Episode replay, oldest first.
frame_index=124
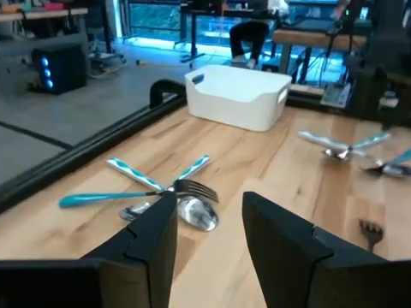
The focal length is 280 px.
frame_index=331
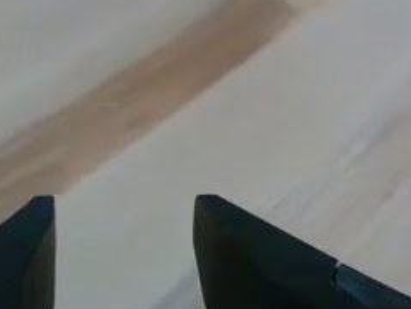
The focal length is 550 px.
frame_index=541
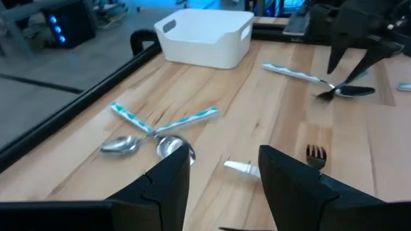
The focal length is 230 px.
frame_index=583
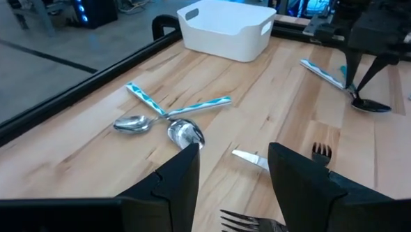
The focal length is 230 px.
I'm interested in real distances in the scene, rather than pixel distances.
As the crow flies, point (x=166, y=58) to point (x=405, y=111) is 45.4 centimetres.
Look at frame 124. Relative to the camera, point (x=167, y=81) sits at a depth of 65.0 centimetres.
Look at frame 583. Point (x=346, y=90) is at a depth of 39.1 centimetres.
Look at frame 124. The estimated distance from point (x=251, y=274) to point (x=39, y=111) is 295.3 centimetres.
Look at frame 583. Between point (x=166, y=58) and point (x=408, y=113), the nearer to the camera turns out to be point (x=408, y=113).
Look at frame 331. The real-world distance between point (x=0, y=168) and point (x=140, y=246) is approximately 5.1 centimetres.
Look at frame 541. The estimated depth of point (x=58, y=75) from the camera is 237.7 centimetres.
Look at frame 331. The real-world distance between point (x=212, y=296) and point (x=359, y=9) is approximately 17.2 centimetres.
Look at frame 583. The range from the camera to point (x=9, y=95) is 189.5 centimetres.
